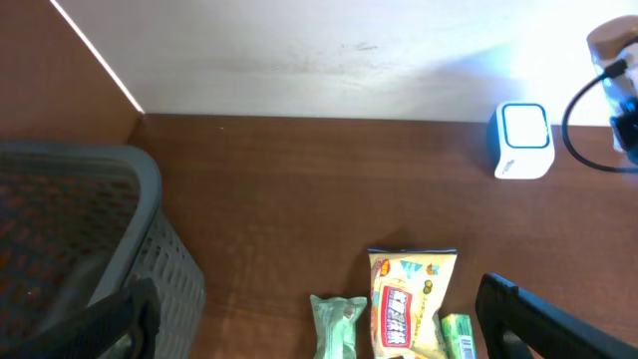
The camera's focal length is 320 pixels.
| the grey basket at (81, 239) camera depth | 53.8 centimeters |
